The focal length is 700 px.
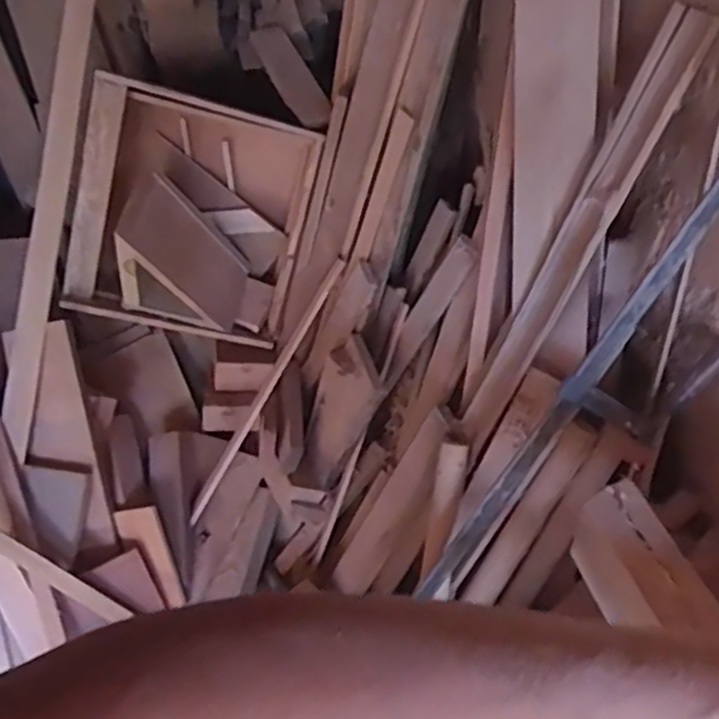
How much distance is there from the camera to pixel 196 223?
1447 millimetres

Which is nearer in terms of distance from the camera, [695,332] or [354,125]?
[695,332]

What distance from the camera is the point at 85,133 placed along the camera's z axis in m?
1.332

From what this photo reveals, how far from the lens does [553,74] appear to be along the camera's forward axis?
38.05 inches

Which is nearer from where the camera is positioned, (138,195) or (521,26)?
(521,26)

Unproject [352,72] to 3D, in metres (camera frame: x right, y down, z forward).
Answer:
(-0.012, -0.513, 1.257)

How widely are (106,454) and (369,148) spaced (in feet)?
2.584

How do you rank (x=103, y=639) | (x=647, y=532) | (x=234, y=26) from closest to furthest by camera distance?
1. (x=103, y=639)
2. (x=647, y=532)
3. (x=234, y=26)

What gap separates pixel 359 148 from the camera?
1.268 metres

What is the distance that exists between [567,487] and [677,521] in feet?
0.563

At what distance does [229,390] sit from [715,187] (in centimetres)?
98.7

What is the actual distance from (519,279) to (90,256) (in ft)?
2.738

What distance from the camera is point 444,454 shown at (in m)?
1.132

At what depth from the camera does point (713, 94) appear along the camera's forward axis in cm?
86.2

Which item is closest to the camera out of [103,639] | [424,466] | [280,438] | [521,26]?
[103,639]

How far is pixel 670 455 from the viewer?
111.6 cm

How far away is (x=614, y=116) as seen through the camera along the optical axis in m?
0.952

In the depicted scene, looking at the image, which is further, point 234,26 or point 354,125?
point 234,26

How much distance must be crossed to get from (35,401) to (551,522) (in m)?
0.968

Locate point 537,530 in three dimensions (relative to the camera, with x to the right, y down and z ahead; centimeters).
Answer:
(28.0, 26.8, 110.5)

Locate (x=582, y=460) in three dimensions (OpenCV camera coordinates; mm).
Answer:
(336, 152, 1062)

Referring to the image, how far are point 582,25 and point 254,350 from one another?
89.9cm

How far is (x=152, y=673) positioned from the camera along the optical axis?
0.248m
